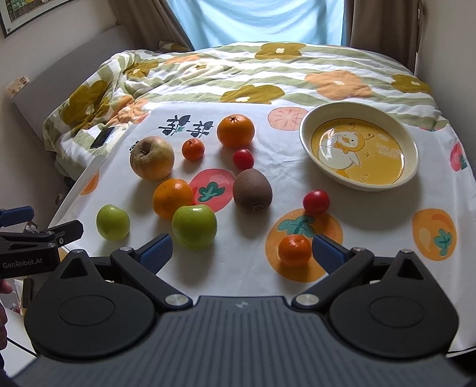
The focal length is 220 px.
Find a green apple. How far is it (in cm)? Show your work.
Position in the image: (194, 223)
Opposite edges: (192, 205), (196, 249)
Span in pixels = √((196 − 192)² + (249 − 205)²) = 44 px
Real span ≈ 5.1 cm
Distance = focal length × real span ÷ span in pixels = 220 × 5.1 ÷ 44 = 25.5 cm
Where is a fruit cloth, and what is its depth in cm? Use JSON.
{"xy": [427, 215], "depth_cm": 23.0}
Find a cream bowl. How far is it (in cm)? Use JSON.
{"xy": [321, 114], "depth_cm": 35.7}
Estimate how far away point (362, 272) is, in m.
0.072
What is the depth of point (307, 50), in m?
1.021
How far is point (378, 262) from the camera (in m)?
0.078
